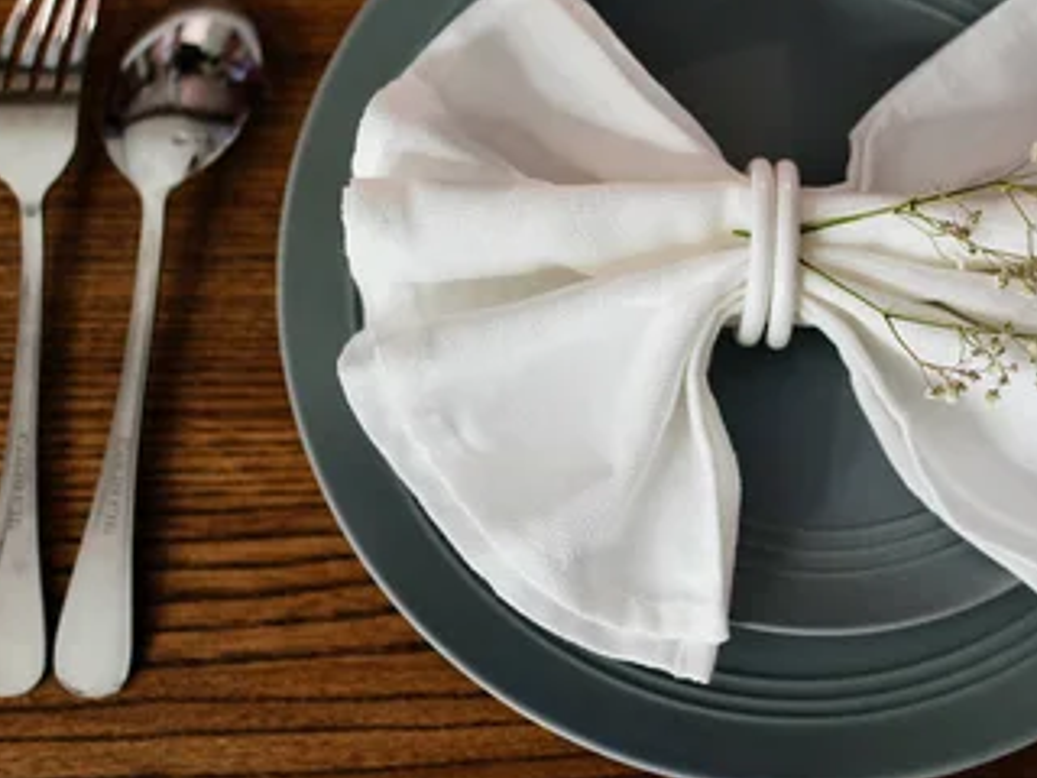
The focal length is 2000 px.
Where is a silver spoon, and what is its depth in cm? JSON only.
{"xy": [153, 153], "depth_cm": 57.3}
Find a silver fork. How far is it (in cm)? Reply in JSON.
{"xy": [27, 173], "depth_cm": 57.3}
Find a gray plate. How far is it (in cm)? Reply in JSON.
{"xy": [970, 646], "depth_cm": 53.0}
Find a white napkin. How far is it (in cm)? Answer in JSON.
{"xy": [652, 257], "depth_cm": 51.1}
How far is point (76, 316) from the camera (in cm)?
57.2
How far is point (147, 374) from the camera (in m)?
0.56
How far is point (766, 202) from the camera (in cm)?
49.5
